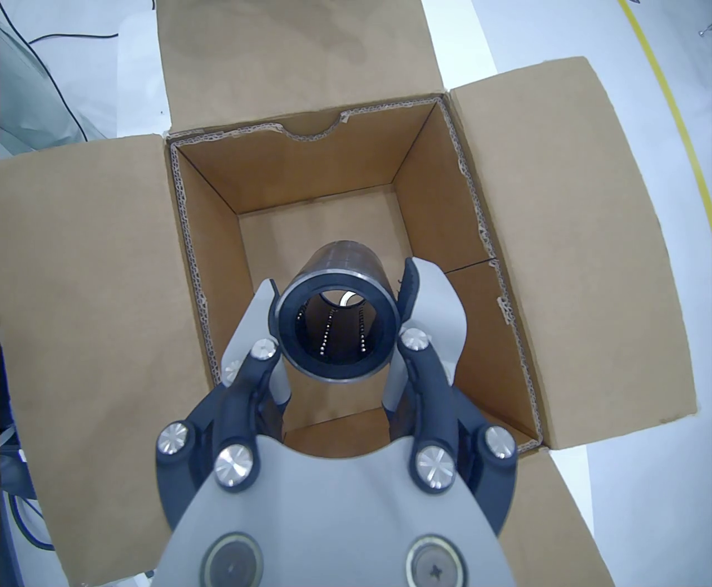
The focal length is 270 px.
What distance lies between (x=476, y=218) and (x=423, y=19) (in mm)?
182

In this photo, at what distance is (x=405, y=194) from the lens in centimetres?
33.9

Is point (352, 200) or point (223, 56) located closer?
point (223, 56)

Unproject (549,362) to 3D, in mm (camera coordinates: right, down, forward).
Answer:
(157, 61, 194)

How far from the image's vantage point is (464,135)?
213 mm

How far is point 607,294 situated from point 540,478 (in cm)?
14.8

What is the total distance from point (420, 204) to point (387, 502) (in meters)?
0.296

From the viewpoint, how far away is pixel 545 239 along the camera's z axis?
0.199 metres

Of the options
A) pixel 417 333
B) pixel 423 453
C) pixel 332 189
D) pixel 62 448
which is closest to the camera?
pixel 423 453

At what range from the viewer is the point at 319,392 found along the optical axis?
1.091 feet

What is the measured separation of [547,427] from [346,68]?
1.074ft

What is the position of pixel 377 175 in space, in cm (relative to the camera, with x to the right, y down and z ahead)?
(4.2, -13.8, 34.0)

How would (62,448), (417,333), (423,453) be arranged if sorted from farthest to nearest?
(62,448), (417,333), (423,453)

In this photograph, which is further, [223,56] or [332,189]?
[332,189]

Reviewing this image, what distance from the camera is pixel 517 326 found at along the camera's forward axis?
0.204 metres

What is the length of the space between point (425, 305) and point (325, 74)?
0.215m

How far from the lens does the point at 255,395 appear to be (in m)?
0.075

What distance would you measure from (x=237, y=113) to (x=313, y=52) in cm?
8.0

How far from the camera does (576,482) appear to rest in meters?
0.346

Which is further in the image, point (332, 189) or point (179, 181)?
point (332, 189)

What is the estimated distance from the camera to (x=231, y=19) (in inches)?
7.88

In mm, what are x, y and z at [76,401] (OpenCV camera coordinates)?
(-171, 75, 159)

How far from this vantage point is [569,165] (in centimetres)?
20.0
